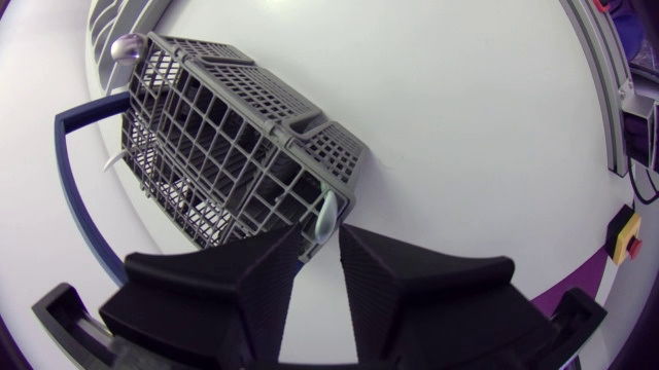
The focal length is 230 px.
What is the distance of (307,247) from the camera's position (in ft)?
0.478

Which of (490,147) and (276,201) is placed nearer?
(276,201)

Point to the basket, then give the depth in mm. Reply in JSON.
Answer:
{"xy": [217, 135], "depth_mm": 139}

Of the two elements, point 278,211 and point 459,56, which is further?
point 459,56

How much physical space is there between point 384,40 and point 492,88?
0.120m

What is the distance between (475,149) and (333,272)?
242 millimetres

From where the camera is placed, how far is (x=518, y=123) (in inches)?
6.90

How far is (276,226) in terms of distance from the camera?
150 mm

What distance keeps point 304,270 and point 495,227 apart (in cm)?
26.8

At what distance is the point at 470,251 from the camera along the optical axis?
23.5 centimetres

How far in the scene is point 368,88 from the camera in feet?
0.710

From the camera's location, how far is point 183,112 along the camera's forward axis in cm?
15.1

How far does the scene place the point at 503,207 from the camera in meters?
0.206

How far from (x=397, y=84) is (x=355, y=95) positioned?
0.043m

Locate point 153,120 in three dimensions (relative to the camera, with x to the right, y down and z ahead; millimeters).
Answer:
(-141, -40, 159)

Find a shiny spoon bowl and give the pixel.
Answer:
[129,46]

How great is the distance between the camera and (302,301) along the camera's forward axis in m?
0.349

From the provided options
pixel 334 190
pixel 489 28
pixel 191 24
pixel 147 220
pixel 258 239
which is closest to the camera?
pixel 258 239

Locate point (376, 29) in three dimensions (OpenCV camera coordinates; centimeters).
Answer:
(5.5, -13.5, 19.4)
